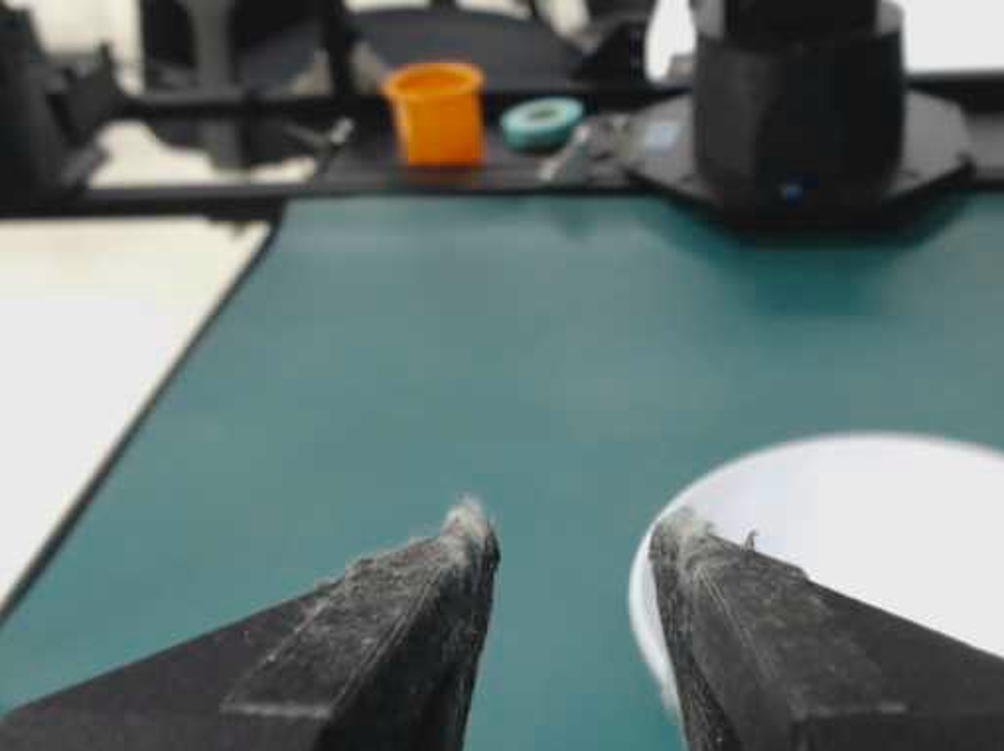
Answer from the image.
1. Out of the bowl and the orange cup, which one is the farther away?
The orange cup
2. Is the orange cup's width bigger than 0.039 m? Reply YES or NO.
YES
